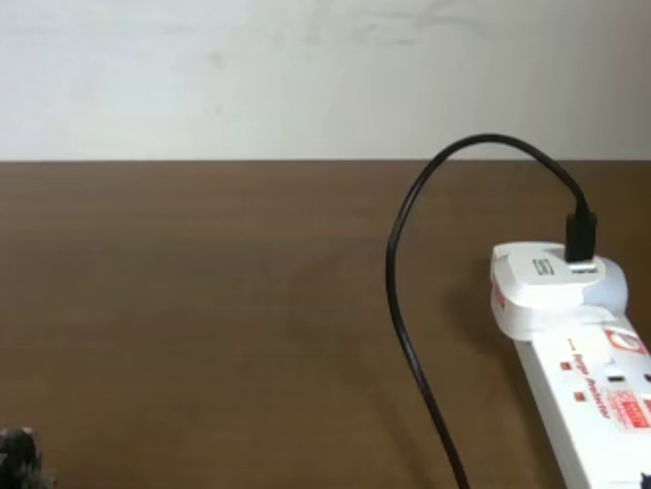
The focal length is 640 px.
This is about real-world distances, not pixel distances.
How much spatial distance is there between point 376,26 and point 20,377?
403 mm

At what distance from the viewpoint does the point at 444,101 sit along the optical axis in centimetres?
60.5

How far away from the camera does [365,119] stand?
2.022 feet

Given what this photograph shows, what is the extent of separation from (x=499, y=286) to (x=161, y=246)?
0.26 metres

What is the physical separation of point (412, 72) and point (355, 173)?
0.11 m

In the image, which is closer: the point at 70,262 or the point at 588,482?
the point at 588,482

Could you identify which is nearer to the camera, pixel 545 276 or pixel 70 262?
pixel 545 276

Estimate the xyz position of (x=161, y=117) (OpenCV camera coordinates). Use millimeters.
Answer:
(-156, -121, 618)

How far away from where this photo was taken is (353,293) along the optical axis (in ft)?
1.43

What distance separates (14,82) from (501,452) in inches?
21.03

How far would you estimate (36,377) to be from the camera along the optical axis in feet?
1.22

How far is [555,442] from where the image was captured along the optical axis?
30.9 cm

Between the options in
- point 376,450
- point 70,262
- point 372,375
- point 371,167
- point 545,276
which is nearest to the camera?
point 376,450

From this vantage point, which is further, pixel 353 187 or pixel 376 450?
pixel 353 187

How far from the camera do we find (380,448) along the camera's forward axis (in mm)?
322

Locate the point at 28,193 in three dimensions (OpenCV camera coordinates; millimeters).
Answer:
(-262, -46, 578)

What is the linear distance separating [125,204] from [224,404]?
10.45 inches

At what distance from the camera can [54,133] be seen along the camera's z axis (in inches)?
24.64

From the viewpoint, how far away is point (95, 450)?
1.064 ft

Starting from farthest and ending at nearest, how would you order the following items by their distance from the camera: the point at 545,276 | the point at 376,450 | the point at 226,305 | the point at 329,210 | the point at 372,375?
1. the point at 329,210
2. the point at 226,305
3. the point at 372,375
4. the point at 545,276
5. the point at 376,450

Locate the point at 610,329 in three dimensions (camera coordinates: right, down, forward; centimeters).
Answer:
(15.6, 4.7, 34.6)

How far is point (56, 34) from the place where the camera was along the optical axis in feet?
1.90

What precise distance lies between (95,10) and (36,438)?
1.283 feet
